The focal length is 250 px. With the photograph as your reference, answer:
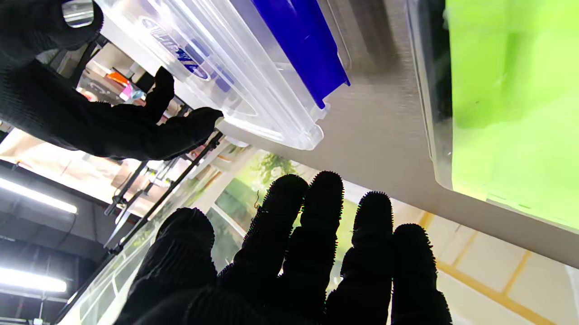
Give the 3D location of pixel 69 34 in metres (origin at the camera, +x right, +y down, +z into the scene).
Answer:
(-0.107, -0.069, 0.122)

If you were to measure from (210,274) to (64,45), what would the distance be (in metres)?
0.140

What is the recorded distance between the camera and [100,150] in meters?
0.171

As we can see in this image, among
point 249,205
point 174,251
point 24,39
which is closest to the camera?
point 174,251

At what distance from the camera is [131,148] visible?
0.174 m

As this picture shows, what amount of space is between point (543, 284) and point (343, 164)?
27.5 cm

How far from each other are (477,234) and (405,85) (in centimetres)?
25.1

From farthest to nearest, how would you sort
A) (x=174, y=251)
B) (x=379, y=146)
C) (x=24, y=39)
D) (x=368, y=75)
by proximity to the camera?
1. (x=379, y=146)
2. (x=368, y=75)
3. (x=24, y=39)
4. (x=174, y=251)

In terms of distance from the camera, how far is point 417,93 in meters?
0.176

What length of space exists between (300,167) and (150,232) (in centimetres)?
63.9

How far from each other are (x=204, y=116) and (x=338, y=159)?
0.285m

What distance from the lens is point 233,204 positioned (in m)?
0.678

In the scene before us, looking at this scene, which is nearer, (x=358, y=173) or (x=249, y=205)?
(x=358, y=173)

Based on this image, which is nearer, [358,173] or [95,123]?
[95,123]

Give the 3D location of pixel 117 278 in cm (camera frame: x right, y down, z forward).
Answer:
(-56.1, 36.0, 83.2)

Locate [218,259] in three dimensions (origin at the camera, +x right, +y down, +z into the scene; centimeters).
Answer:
(-15.1, 20.3, 57.7)

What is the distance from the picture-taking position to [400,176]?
321mm

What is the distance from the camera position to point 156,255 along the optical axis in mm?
86

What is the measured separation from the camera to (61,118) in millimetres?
154

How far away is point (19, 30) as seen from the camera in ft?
0.383

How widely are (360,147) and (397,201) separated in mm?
143

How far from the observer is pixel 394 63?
0.538 ft

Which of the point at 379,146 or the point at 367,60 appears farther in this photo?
the point at 379,146
